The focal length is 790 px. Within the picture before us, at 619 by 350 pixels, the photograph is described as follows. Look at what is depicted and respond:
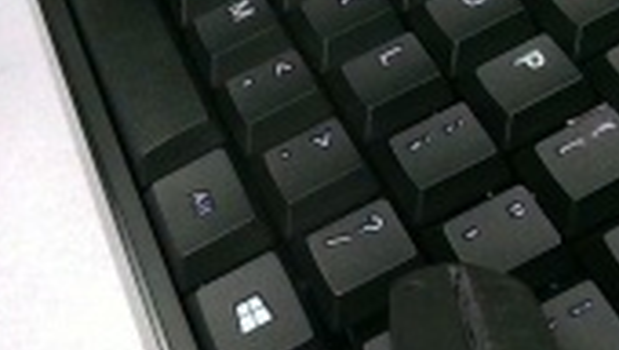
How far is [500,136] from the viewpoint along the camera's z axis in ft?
0.424

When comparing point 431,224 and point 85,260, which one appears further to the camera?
point 85,260

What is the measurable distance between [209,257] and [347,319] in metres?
0.026

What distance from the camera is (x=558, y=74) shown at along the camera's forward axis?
129mm

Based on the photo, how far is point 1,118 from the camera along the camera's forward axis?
0.610 ft

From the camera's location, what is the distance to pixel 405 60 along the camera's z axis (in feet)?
0.458

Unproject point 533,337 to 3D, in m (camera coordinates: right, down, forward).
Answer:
(0.022, 0.016, 0.075)

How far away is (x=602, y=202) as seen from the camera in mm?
116

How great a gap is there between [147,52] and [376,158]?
0.177 ft

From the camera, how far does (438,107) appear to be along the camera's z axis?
0.444ft

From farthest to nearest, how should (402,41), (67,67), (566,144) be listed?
(67,67) → (402,41) → (566,144)

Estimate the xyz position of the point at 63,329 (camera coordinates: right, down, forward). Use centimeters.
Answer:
(-4.6, 2.9, 15.0)

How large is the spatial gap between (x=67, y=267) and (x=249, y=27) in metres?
0.058

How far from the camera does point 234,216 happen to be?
0.431 feet

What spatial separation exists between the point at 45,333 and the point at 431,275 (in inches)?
3.50

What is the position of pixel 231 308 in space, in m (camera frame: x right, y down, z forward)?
(-0.012, 0.021, 0.122)

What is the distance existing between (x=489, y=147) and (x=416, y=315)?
5.1cm

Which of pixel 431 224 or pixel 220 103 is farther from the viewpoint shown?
pixel 220 103

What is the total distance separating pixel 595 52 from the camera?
0.134 metres

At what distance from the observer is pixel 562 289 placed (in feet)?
0.363

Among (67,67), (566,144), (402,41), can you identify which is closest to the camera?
(566,144)

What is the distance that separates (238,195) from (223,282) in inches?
0.63
